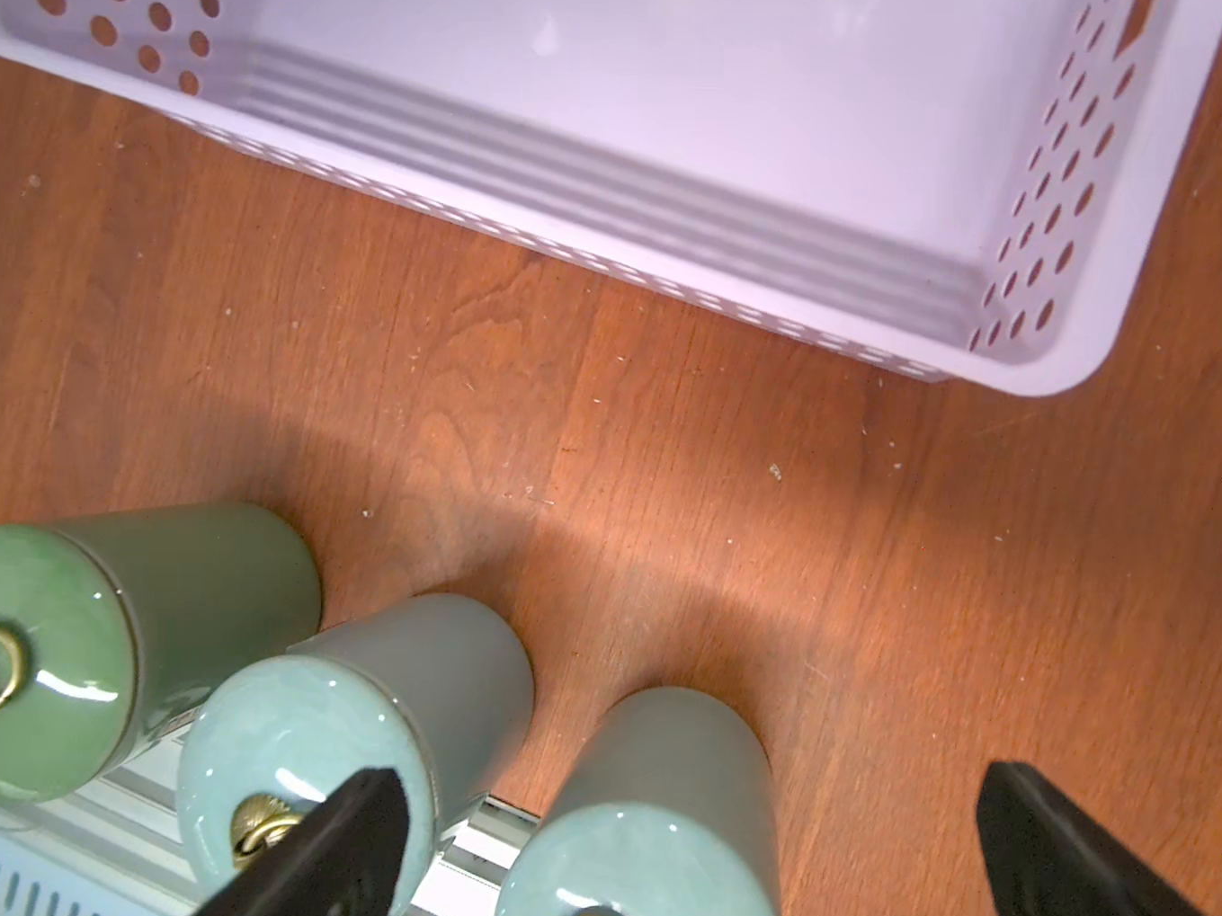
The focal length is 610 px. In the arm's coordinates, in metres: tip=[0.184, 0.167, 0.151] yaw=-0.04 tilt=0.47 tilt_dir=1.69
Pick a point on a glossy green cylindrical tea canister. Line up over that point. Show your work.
Glossy green cylindrical tea canister: at (73, 632)
Going straight down, the gripper lands at: (731, 600)
Gap right in the image ≈ -0.184 m
Gap up in the image ≈ 0.004 m
Image right, in the arm's axes = (cos(yaw), sin(yaw)) = (cos(-0.04), sin(-0.04)) = (0.999, -0.040)
Image up, in the arm's axes = (-sin(yaw), cos(yaw)) = (0.040, 0.999)
Move = gap right × image right + gap up × image up = -0.184 × (0.999, -0.040) + 0.004 × (0.040, 0.999) = (-0.184, 0.011) m
New position = tip + move = (0.184, 0.167) + (-0.184, 0.011) = (0.000, 0.178) m
Length of the move = √((-0.184)² + 0.011²) = 0.184 m
Lined up to begin with (within 0.02 m)? 0.184 ≥ 0.02, so no
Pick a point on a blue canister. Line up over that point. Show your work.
Blue canister: at (403, 691)
Going straight down, the gripper lands at: (731, 600)
Gap right in the image ≈ -0.092 m
Gap up in the image ≈ -0.013 m
Image right, in the arm's axes = (cos(yaw), sin(yaw)) = (cos(-0.04), sin(-0.04)) = (0.999, -0.040)
Image up, in the arm's axes = (-sin(yaw), cos(yaw)) = (0.040, 0.999)
Move = gap right × image right + gap up × image up = -0.092 × (0.999, -0.040) + (-0.013) × (0.040, 0.999) = (-0.092, -0.009) m
New position = tip + move = (0.184, 0.167) + (-0.092, -0.009) = (0.092, 0.158) m
Length of the move = √((-0.092)² + (-0.009)²) = 0.092 m
Lined up to begin with (within 0.02 m)? 0.092 ≥ 0.02, so no
